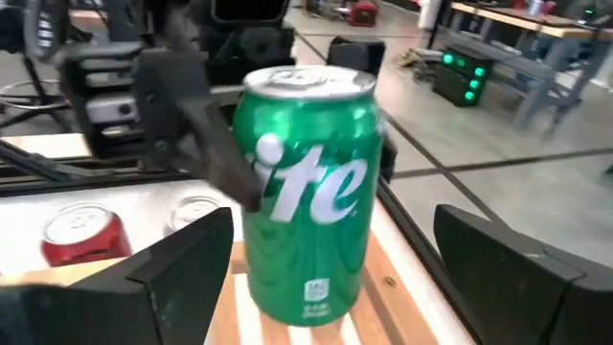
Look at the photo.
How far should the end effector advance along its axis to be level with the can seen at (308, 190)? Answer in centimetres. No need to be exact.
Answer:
Approx. 1 centimetre.
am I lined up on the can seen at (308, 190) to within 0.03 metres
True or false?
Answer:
True.
